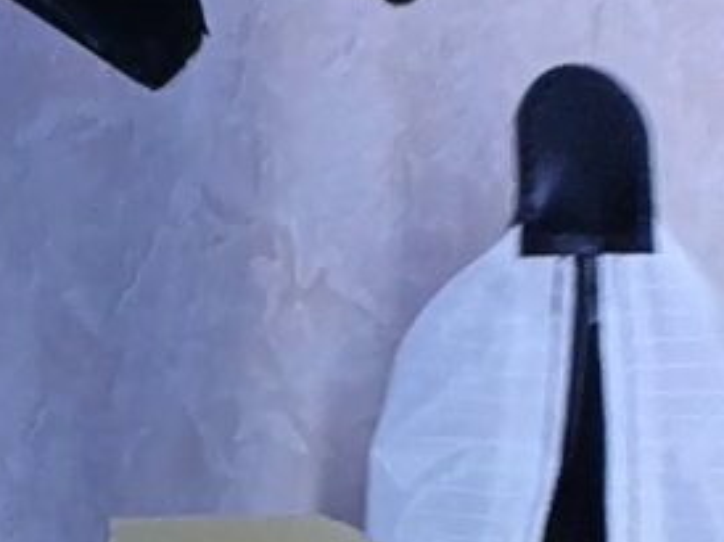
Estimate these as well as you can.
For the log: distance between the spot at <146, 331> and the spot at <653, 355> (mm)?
Approx. 198 mm
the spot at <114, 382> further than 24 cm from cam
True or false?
True
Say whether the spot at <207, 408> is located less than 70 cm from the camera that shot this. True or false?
True
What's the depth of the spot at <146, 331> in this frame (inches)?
Approx. 12.9 in
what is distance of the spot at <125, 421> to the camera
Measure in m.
Approx. 0.320 m
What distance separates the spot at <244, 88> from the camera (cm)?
Approx. 34.6 cm
